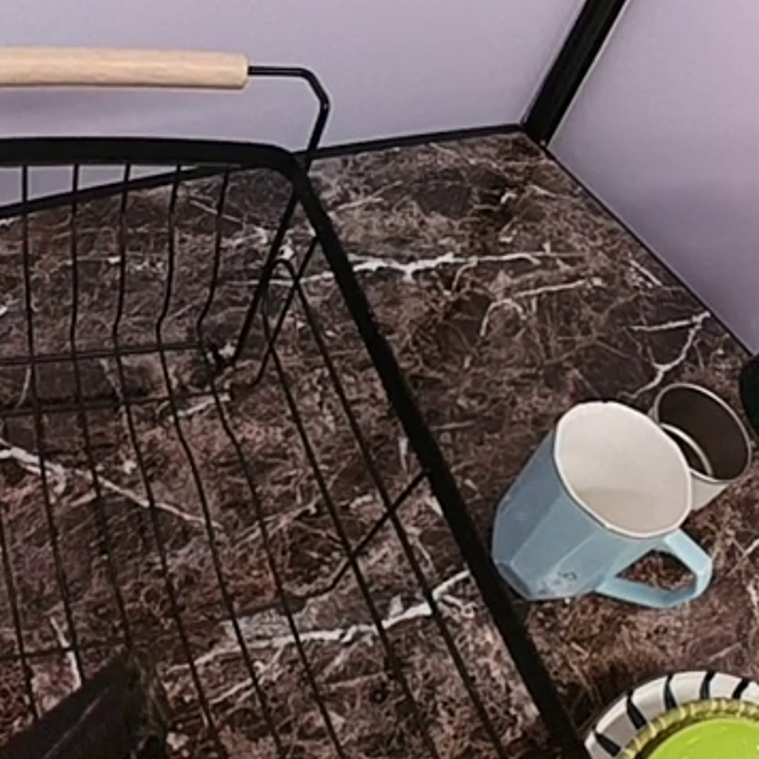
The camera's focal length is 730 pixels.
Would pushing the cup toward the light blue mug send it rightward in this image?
no
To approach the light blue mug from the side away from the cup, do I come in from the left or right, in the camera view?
left
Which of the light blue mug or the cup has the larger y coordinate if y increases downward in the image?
the light blue mug
